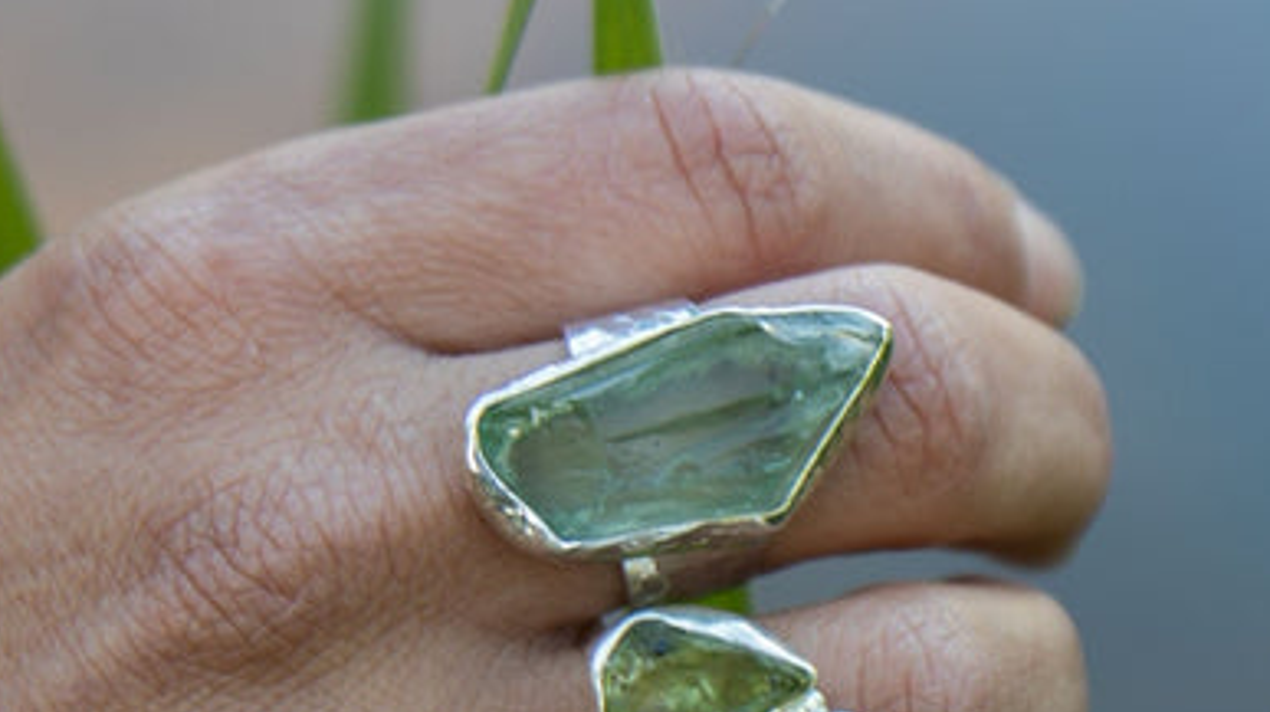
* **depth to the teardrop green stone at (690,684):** 27.9 cm
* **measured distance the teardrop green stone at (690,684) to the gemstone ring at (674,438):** 1.9 cm
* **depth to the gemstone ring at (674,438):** 28.1 cm
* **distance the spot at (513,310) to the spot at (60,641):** 4.5 cm
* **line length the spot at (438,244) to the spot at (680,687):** 4.4 cm
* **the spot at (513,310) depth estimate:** 29.7 cm
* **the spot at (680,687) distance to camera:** 27.9 cm
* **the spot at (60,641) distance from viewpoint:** 29.1 cm
